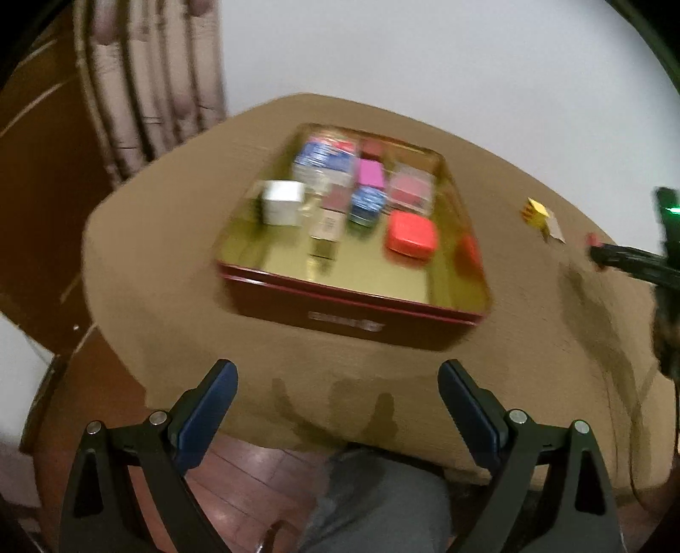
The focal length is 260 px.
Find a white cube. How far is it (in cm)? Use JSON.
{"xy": [281, 209], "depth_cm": 21.1}
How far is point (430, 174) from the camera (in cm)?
28.3
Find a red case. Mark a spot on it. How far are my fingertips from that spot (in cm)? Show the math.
Where the fingertips would meet: pixel (338, 356), depth ≈ 13.1 cm
Red case: pixel (410, 234), depth ≈ 22.2 cm
Forward = object depth - fingertip depth = 22.2 - 13.1 = 9.1 cm
Right of the fingertips ≈ 6.3 cm
Down from the fingertips ≈ -8.3 cm
Total distance = √(forward² + right² + down²) = √(9.1² + 6.3² + (-8.3)²) = 13.8 cm
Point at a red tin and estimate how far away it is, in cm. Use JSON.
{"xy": [353, 315], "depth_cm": 15.4}
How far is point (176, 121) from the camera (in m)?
0.554
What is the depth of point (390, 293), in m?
0.209
